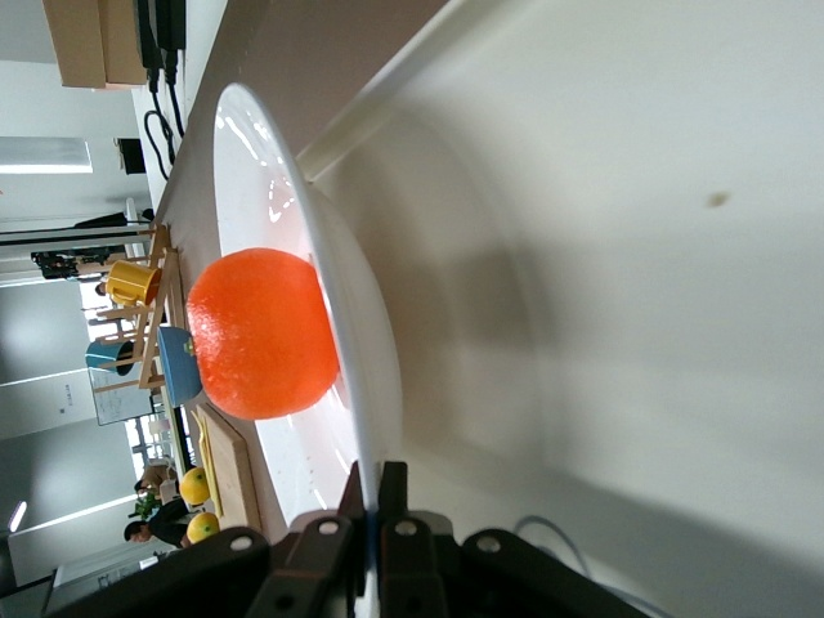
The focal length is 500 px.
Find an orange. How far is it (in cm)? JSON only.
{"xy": [259, 318], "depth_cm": 18.3}
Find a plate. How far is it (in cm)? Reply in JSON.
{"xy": [271, 209], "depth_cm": 23.2}
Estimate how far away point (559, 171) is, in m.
0.13
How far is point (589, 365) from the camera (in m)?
0.13
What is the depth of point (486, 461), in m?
0.17
